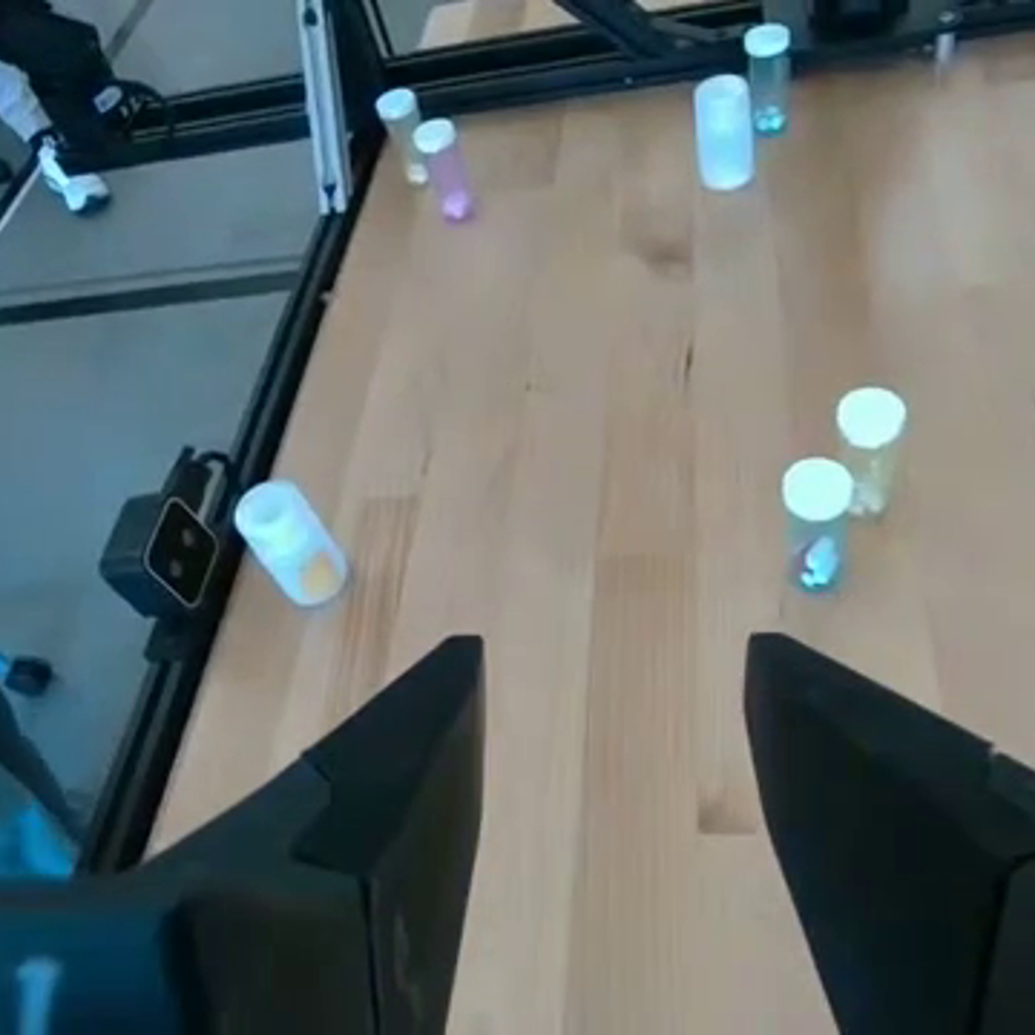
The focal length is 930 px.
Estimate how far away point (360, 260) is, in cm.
63.1
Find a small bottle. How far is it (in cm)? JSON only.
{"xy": [291, 541], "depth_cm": 42.6}
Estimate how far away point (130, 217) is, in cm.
246.1
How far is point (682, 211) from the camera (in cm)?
58.5
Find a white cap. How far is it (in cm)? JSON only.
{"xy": [820, 484], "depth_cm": 36.6}
